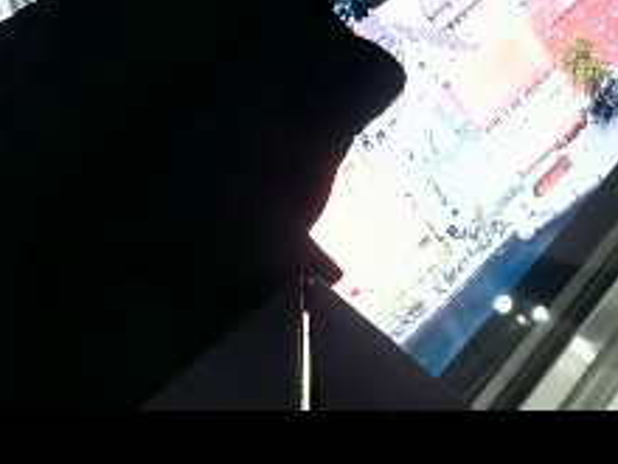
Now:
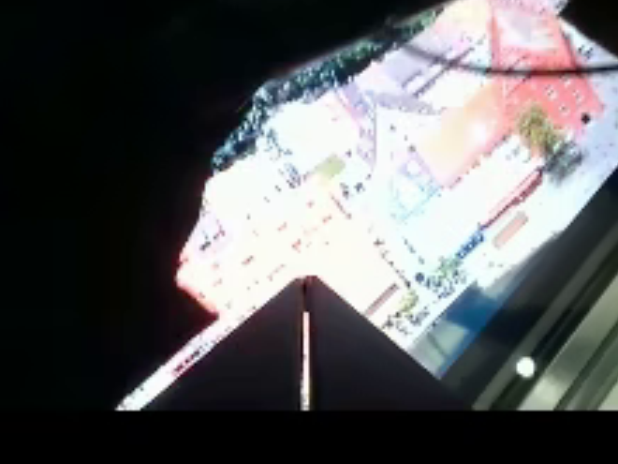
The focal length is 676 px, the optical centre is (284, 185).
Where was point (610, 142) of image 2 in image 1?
out of view
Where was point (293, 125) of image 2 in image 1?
hidden
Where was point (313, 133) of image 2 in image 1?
hidden
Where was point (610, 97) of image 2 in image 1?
out of view
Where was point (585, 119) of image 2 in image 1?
out of view
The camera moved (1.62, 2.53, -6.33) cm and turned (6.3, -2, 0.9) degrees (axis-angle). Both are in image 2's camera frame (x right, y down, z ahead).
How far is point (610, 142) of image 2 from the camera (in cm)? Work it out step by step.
Same point in image 1: out of view, so can't triangulate
Depth by eye ≈ 57.3 cm
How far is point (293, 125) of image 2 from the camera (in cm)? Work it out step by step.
Same point in image 1: hidden, so can't triangulate
Depth by eye ≈ 49.9 cm
